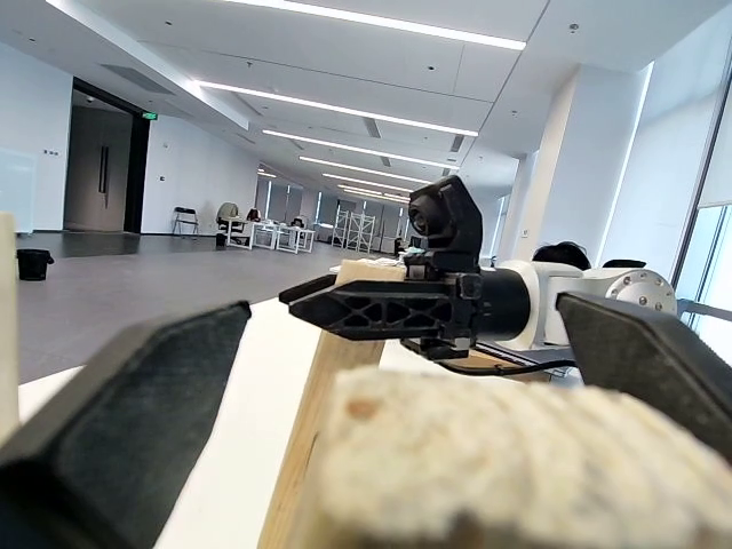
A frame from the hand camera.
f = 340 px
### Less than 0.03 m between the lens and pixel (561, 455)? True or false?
False

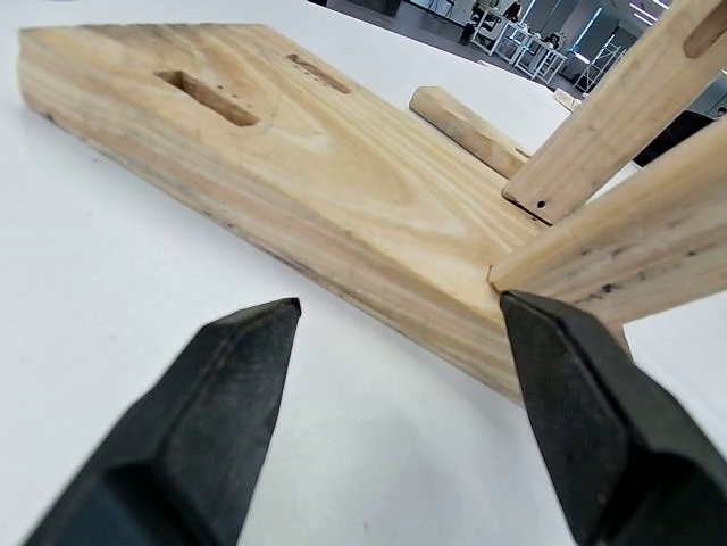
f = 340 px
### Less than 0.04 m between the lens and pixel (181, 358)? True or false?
False

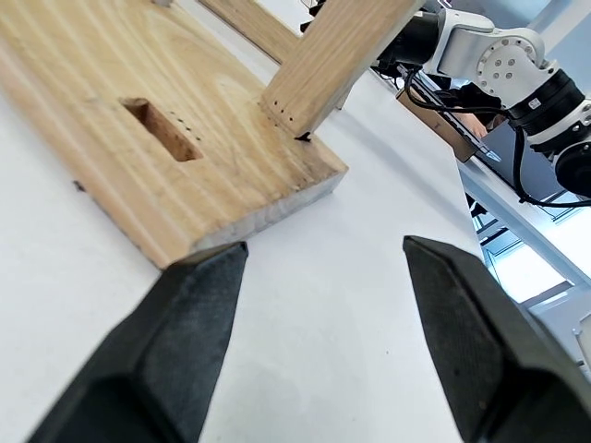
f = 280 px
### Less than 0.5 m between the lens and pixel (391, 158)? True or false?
True

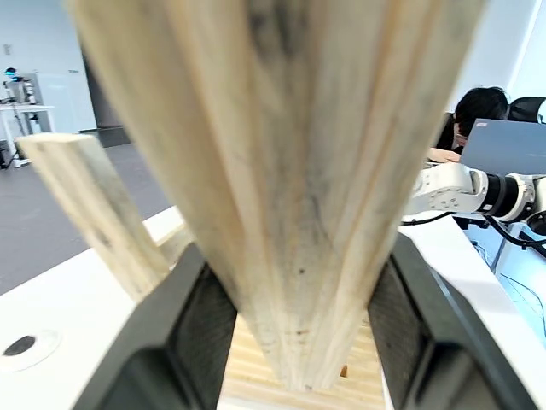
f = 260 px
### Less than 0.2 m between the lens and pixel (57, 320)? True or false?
False

